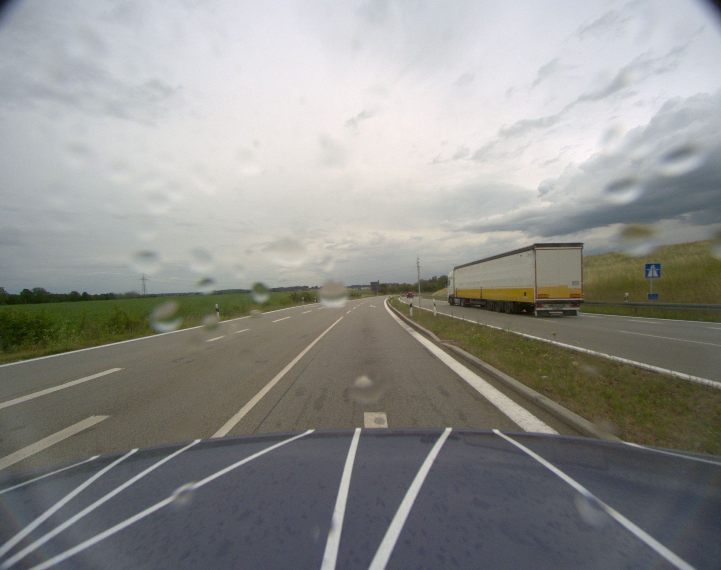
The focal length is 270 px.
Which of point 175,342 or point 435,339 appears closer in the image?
point 435,339

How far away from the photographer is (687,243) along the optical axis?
37394 mm

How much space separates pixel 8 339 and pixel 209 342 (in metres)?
7.45

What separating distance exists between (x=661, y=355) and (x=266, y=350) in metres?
9.96

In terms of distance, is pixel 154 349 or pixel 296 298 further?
pixel 296 298

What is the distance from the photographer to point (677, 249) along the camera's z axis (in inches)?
1277

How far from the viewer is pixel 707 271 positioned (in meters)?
21.6

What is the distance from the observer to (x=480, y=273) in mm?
21647

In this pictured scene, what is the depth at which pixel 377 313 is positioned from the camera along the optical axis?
20.4 meters

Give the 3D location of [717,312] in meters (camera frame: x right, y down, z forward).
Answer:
(15.75, 1.23, 11.86)

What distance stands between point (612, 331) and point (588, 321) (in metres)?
4.02

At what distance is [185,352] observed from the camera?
24.9ft

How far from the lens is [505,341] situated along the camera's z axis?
7.96 m

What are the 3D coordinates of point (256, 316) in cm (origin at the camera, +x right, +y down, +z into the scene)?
(-775, 238, 1982)

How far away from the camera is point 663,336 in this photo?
9077 mm

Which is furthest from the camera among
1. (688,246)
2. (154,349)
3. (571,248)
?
(688,246)

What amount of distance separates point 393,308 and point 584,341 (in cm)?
1639

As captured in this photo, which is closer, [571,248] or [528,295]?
[571,248]

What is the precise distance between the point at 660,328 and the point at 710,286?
12501 millimetres

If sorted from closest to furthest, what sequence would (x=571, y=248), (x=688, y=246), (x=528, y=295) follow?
(x=571, y=248) < (x=528, y=295) < (x=688, y=246)

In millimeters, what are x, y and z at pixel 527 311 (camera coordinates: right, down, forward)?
(9873, 1613, 15818)

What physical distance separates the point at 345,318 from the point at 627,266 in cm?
3485

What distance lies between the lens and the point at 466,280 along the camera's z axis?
24.7m
